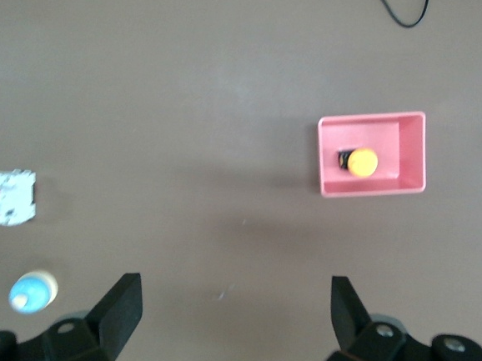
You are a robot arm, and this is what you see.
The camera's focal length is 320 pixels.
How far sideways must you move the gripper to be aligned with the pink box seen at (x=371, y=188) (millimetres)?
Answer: Looks like 176 millimetres right.
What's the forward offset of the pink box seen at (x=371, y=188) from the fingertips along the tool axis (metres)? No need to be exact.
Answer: Something like 0.31 metres.
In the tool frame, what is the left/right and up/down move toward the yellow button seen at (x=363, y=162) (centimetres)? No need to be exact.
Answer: The gripper should go 15 centimetres right and 3 centimetres up.
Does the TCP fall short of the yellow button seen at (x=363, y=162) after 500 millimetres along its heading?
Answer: No
